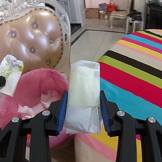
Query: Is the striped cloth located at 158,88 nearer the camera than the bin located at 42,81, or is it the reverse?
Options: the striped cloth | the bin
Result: the striped cloth
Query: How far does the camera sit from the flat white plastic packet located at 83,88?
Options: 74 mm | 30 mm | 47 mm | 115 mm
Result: 115 mm
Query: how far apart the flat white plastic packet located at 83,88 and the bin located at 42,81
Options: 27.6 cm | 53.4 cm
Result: 27.6 cm
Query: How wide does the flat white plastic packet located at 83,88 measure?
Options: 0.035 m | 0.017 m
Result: 0.035 m
